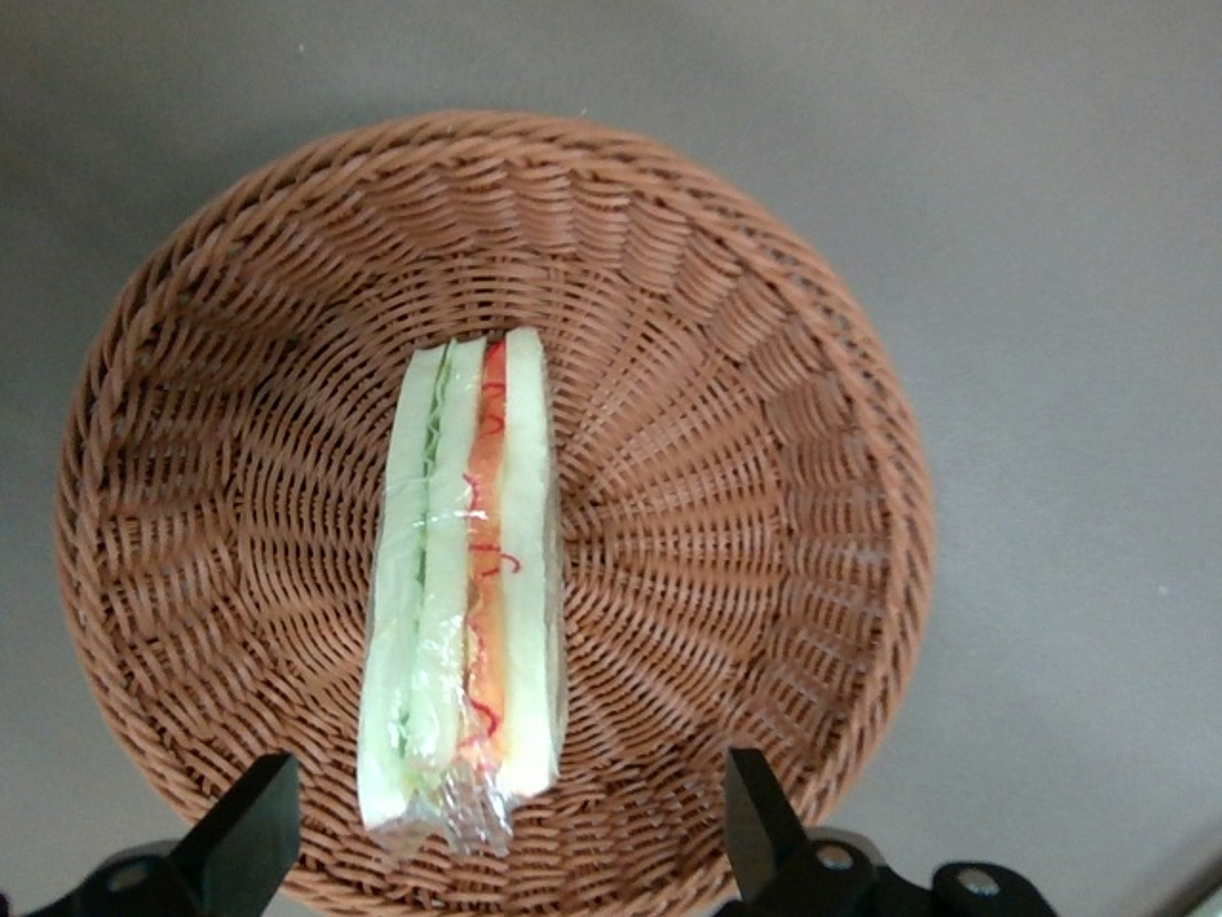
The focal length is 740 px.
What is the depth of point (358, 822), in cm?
28.8
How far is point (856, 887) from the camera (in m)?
0.097
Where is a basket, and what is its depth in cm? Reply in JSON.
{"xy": [764, 497], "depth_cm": 28.5}
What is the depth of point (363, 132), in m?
0.219
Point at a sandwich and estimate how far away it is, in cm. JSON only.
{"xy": [468, 574], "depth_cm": 20.4}
